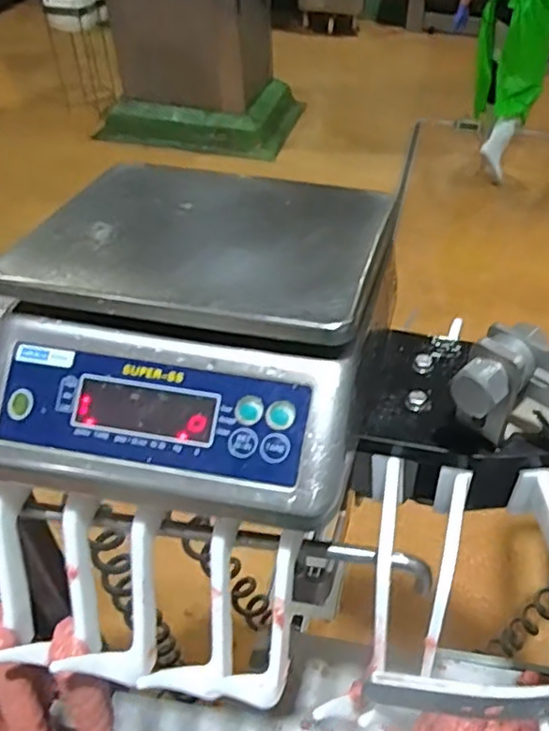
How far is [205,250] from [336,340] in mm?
116

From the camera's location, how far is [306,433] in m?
0.366

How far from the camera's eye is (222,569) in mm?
402

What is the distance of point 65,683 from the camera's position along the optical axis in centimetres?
42.9

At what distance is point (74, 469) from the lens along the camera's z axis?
391 millimetres

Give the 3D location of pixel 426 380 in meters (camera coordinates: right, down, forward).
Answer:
(0.122, 0.013, 0.488)

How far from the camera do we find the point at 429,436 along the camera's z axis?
430 mm

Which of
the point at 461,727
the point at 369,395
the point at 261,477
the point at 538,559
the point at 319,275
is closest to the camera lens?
the point at 261,477

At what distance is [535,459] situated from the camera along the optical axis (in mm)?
427

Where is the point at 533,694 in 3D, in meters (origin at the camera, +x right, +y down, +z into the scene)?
(0.150, 0.191, 0.328)

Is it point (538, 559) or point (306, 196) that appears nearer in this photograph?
point (306, 196)

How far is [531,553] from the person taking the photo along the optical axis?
5.469ft

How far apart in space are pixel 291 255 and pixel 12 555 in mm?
276

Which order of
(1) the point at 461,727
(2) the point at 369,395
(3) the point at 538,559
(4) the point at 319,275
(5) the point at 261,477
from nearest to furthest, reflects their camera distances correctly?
(5) the point at 261,477, (4) the point at 319,275, (2) the point at 369,395, (1) the point at 461,727, (3) the point at 538,559

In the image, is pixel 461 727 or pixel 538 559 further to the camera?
pixel 538 559

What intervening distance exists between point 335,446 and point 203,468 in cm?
7.8

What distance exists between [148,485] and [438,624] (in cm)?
19.8

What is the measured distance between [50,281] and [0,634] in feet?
0.785

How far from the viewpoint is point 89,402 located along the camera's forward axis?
0.404m

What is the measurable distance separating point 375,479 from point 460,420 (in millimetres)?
73

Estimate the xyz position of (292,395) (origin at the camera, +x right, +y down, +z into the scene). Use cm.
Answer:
(1.3, 1.9, 37.5)

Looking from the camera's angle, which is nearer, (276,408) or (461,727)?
(276,408)

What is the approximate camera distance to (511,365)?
369 mm
